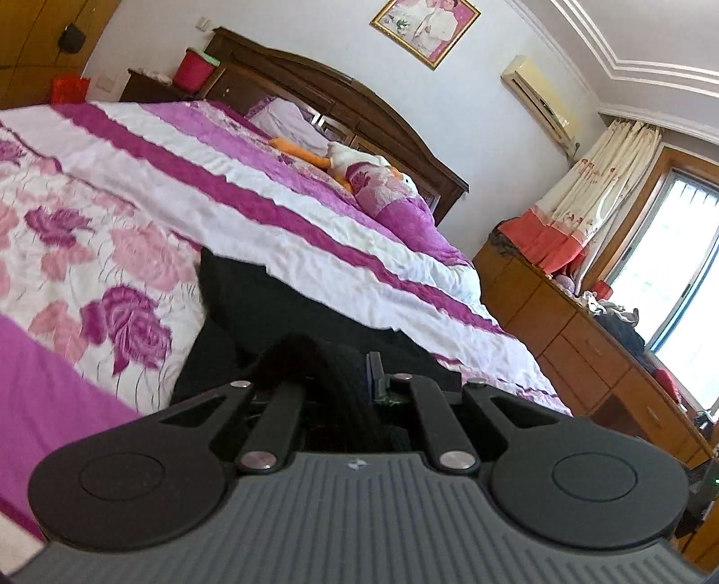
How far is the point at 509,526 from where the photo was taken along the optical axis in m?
0.040

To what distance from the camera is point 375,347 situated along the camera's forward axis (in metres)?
0.493

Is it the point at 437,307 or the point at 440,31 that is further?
the point at 440,31

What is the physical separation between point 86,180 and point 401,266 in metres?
0.801

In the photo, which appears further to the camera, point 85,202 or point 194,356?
point 85,202

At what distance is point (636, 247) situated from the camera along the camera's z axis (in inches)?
76.42

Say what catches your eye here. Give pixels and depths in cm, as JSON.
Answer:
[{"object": "cream curtain", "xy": [597, 202], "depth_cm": 200.0}]

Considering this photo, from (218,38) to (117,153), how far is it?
1827mm

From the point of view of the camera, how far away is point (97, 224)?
30.7cm

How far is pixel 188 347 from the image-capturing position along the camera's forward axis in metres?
0.283

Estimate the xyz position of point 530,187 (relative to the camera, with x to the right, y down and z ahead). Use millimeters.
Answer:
(1473, -812, 2546)

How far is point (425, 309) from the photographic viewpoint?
735 millimetres

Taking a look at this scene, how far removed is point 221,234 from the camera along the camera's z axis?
49.7 cm

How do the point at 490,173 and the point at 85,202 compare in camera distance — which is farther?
the point at 490,173

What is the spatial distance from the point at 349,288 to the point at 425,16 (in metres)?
2.282

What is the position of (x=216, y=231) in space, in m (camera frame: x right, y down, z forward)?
(-0.223, -0.080, 0.494)

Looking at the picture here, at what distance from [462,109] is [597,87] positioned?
1.434 meters

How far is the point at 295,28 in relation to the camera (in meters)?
1.733
